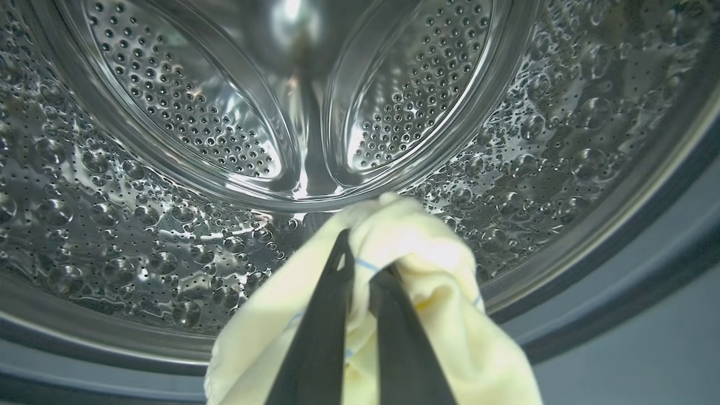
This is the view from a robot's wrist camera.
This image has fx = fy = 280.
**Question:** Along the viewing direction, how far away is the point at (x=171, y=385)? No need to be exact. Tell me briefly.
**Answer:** The point at (x=171, y=385) has a depth from the camera of 6 in.

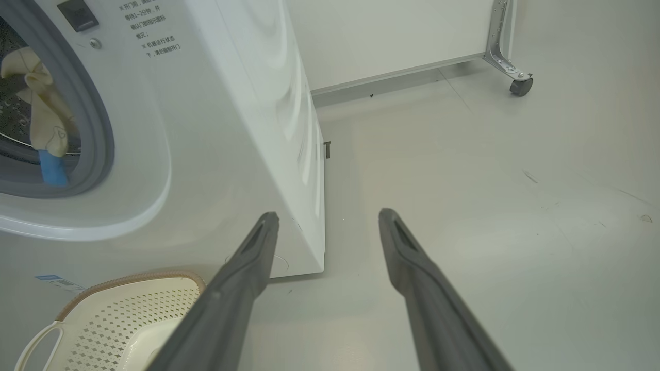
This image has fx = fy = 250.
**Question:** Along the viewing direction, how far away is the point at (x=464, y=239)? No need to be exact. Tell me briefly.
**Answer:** The point at (x=464, y=239) has a depth from the camera of 19 in.

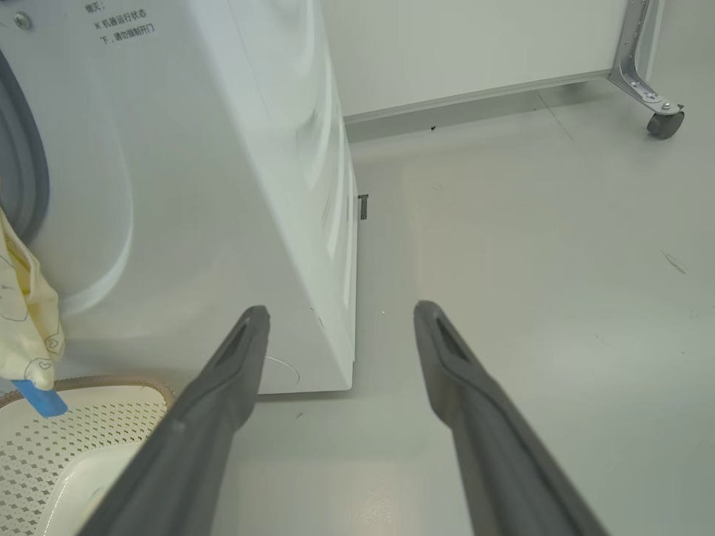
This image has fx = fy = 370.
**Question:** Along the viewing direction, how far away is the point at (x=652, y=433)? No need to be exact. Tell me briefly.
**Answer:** The point at (x=652, y=433) has a depth from the camera of 16 in.

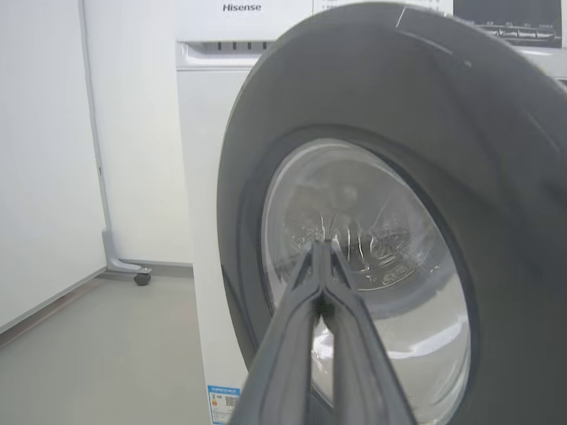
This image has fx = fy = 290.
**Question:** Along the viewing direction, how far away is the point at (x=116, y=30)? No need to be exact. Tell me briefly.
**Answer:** The point at (x=116, y=30) has a depth from the camera of 41 in.

